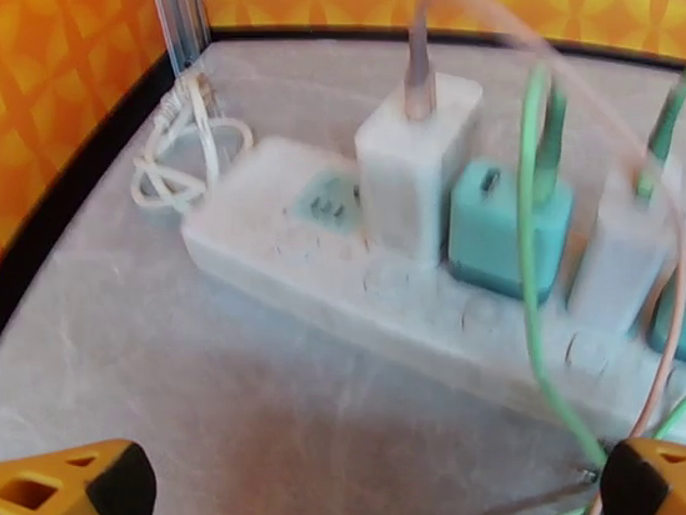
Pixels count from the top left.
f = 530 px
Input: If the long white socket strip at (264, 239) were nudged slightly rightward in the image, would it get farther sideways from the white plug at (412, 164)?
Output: no
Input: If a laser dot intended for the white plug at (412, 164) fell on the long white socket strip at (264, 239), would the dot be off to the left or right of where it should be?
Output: left
